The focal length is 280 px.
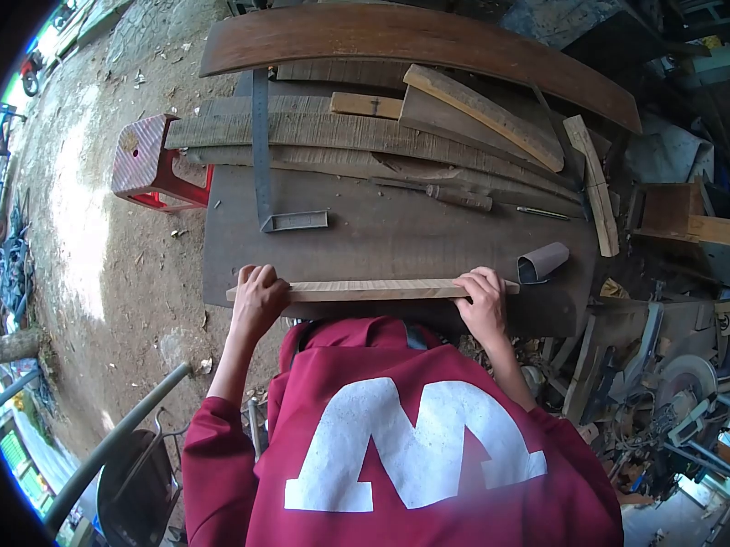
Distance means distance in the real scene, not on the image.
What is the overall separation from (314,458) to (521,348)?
5.049 feet

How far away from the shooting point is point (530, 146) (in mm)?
365

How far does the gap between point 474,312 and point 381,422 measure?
0.248m

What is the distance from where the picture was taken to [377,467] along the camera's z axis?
16.4 cm

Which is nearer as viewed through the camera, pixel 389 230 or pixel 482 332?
pixel 482 332

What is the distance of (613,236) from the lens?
0.414 m

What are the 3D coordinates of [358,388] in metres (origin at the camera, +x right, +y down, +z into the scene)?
(-0.007, 0.097, 0.224)

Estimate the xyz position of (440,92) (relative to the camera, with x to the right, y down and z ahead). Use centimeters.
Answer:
(10.8, -27.6, 35.0)

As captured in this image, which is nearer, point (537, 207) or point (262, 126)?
point (262, 126)

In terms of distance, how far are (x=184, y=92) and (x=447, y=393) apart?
1762mm

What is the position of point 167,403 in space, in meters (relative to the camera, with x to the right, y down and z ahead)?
(-1.280, 0.808, 1.309)

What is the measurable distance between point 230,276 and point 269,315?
0.491 feet

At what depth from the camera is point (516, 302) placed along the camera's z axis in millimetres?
514

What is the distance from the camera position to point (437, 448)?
0.179 m

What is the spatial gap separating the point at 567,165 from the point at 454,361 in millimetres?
425

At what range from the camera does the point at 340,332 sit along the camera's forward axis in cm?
39.4

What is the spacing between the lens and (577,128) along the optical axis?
1.256 ft

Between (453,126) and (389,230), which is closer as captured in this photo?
(453,126)

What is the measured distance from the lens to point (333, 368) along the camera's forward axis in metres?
0.256

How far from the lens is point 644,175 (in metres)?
1.219

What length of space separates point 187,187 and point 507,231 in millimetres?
1019
